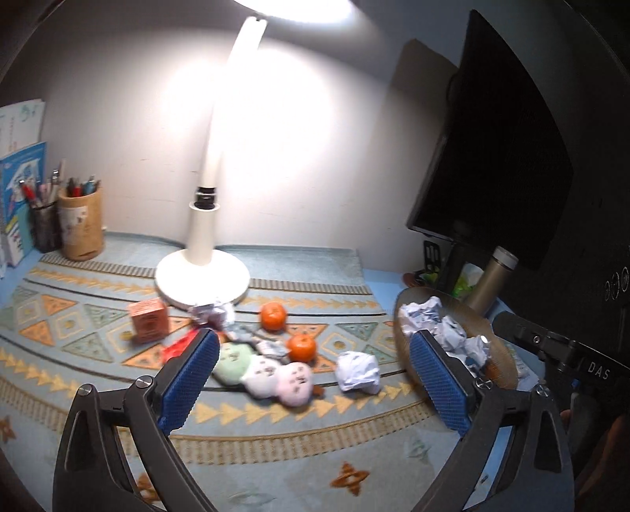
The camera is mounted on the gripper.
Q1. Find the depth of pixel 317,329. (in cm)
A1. About 36.8 centimetres

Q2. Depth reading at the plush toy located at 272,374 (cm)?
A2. About 24.0 centimetres

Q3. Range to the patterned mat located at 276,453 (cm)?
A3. About 18.5 centimetres

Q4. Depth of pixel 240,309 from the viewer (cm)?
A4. About 35.3 centimetres

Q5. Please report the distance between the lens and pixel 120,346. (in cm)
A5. About 21.6 centimetres

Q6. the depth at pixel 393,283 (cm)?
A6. About 57.6 centimetres

